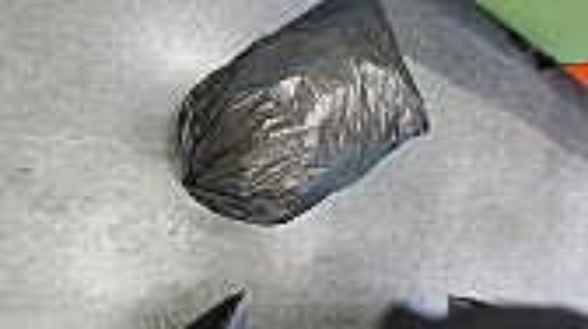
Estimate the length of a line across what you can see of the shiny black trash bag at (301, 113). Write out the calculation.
True size ≈ 33.8 cm
Opposite edges: (182, 185), (398, 55)
Size in the image = √((398 - 182)² + (185 - 55)²) = 252 px
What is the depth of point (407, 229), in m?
0.76
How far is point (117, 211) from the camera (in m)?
0.50
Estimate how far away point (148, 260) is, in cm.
52.3
